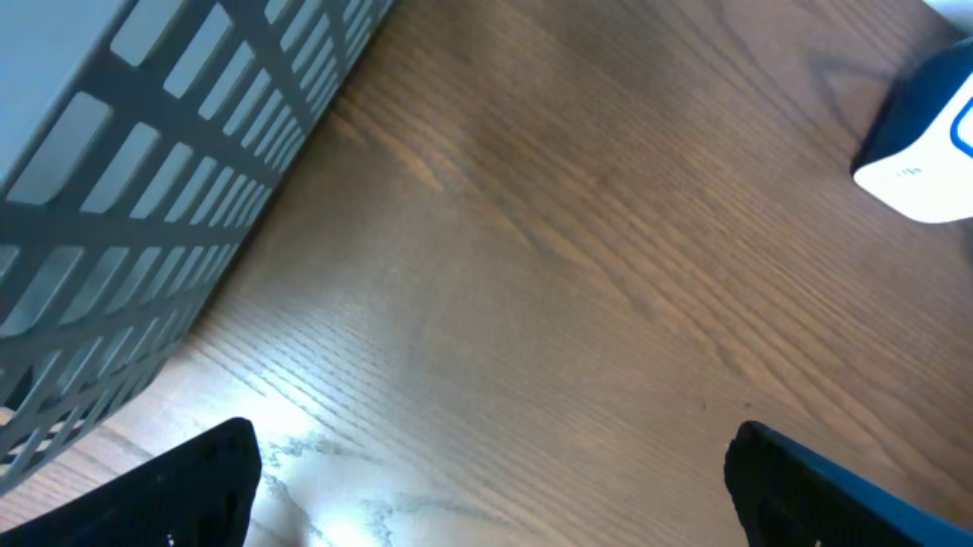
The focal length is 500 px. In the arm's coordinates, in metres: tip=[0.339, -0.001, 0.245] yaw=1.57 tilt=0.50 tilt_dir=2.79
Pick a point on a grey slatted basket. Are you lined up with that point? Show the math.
Grey slatted basket: pixel (140, 181)
Going straight down, the gripper lands at: (419, 325)
Gap right in the picture ~ -0.091 m
Gap up in the picture ~ 0.060 m
Picture right, in the arm's axes = (cos(yaw), sin(yaw)) = (cos(1.57), sin(1.57)) = (0.001, 1.000)
Picture up, in the arm's axes = (-sin(yaw), cos(yaw)) = (-1.000, 0.001)
Move = gap right * picture right + gap up * picture up = -0.091 * (0.001, 1.000) + 0.060 * (-1.000, 0.001) = (-0.060, -0.091) m
New position = tip + move = (0.339, -0.001) + (-0.060, -0.091) = (0.279, -0.092) m
Distance to move = sqrt((-0.060)**2 + (-0.091)**2) = 0.109 m
Lined up (within 0.02 m)? 0.109 >= 0.02, so no
